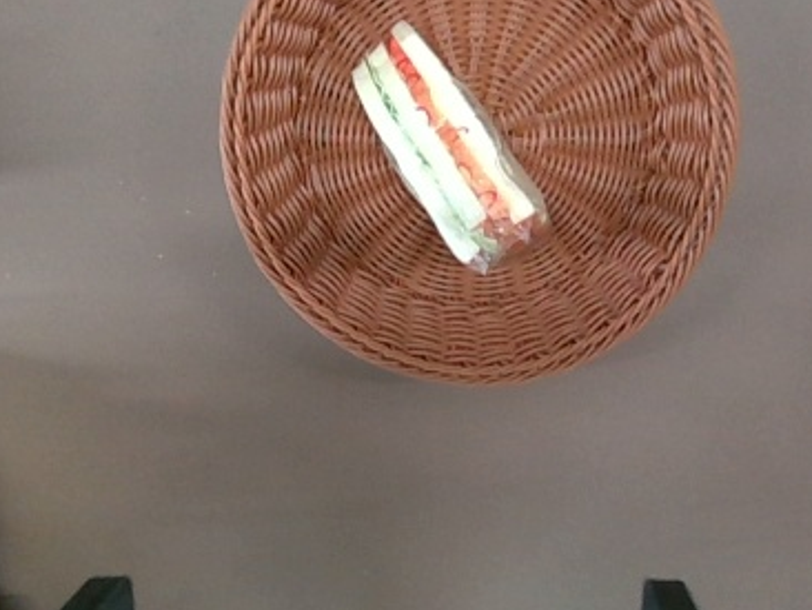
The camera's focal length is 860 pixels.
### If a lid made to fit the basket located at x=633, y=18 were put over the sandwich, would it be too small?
no

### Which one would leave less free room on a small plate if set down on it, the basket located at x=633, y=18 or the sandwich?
the basket

